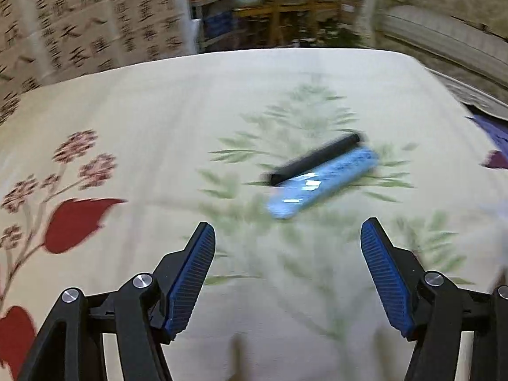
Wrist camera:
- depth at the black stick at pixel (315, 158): 20 centimetres
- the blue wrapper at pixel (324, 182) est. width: 2 centimetres
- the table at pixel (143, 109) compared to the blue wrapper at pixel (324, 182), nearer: the blue wrapper
